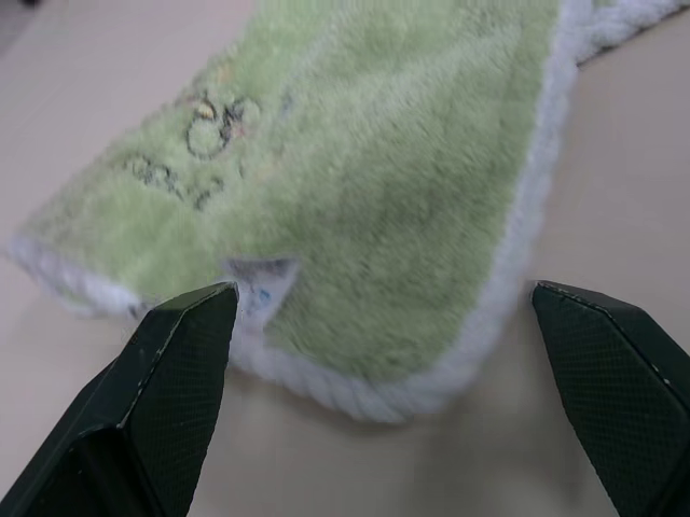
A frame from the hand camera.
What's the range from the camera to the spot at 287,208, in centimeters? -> About 11.1 centimeters
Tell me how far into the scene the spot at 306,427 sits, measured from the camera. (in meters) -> About 0.105 meters
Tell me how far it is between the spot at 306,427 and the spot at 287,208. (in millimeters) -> About 55 millimeters
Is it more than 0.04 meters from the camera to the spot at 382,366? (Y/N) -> Y
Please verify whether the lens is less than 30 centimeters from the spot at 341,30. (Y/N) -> Y
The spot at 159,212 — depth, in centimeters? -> About 13.1 centimeters
